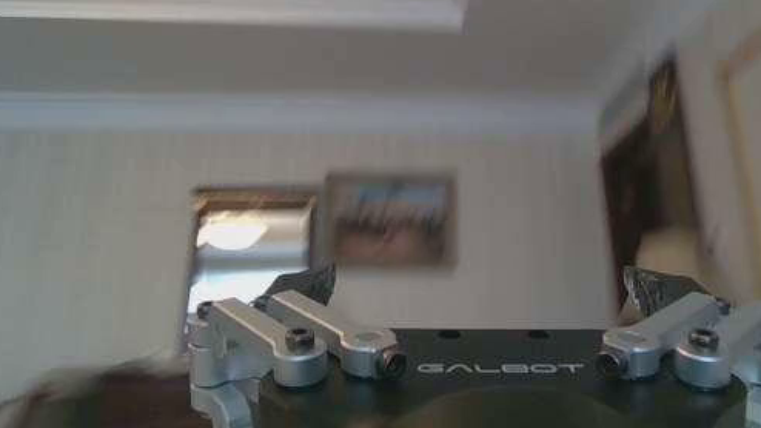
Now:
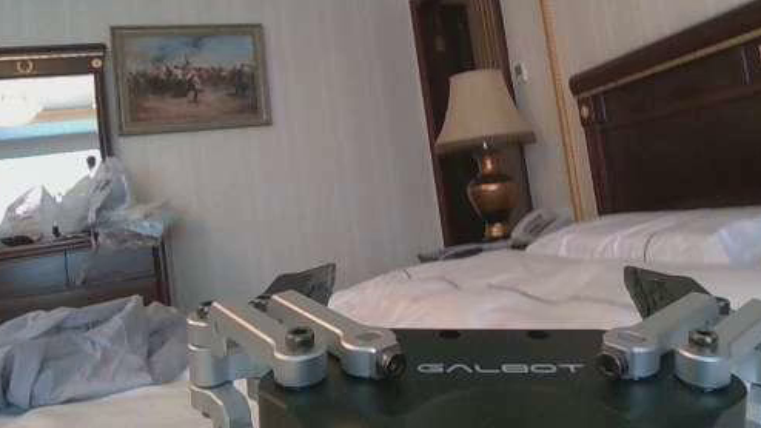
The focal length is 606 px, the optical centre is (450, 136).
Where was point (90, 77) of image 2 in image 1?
[304, 214]
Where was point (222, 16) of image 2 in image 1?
[420, 164]
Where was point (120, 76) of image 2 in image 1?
[329, 214]
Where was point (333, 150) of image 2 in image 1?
[513, 301]
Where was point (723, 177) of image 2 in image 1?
out of view
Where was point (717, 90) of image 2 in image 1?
out of view
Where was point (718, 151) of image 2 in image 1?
out of view
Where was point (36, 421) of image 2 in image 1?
out of view
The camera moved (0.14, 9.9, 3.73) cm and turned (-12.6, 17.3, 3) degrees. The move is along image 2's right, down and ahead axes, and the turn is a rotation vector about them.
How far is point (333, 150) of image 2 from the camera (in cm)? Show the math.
Same point in image 1: (513, 301)
Lens distortion: small
Corrected for the turn = (513, 301) rotated by (12.6, -17.3, -3) degrees = (334, 166)
Parallax in y = 166 - 150 = 16 px
Pixels from centre = 166 - 136 = 30 px
Depth = (focal length · move down - pixels from centre · move ahead) / parallax = (606 · 9.9 - 30 · 3.73) / 16 = (5999.4 - 111.9) / 16 = 5887.5 / 16 = 368.0 cm
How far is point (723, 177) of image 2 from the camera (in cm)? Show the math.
Same point in image 1: out of view, so can't triangulate
Estimated depth ≈ 164.9 cm
